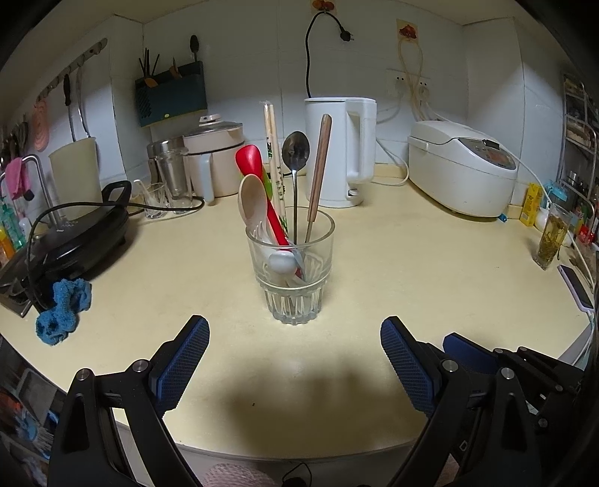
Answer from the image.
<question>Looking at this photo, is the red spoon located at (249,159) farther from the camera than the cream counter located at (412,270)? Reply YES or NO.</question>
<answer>NO.</answer>
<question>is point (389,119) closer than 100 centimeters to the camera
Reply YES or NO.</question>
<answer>YES.</answer>
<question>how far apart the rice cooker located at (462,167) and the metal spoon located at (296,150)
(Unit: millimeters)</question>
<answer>Roughly 398 millimeters.</answer>
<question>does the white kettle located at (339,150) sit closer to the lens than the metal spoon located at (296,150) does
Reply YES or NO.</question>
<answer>NO.</answer>
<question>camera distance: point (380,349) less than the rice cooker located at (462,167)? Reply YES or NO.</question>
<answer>YES.</answer>
